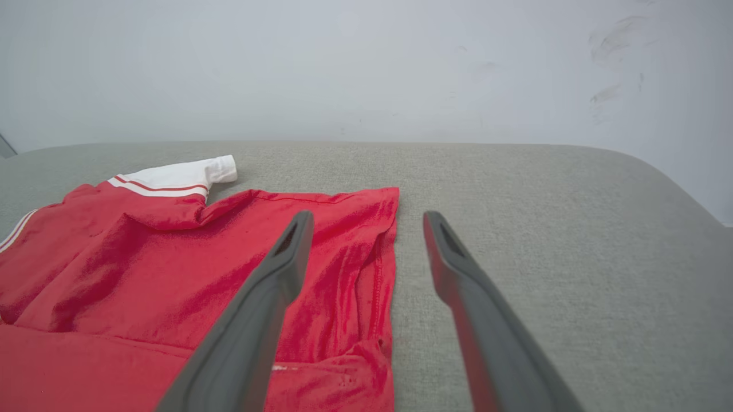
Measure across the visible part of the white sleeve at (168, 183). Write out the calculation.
Physical size: about 11.6 cm
Edges: (130, 190), (236, 172)
Apparent size = sqrt((236 - 130)^2 + (190 - 172)^2) = 108 px
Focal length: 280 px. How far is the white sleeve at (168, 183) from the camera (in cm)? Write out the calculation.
Distance from the camera = focal length * physical size / apparent size = 280 * 11.6 / 108 = 30.1 cm
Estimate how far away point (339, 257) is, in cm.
21.4
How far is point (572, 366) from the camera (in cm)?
16.6
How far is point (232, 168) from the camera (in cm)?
31.7
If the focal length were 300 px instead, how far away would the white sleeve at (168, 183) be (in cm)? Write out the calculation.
Distance from the camera = focal length * physical size / apparent size = 300 * 11.6 / 108 = 32.2 cm
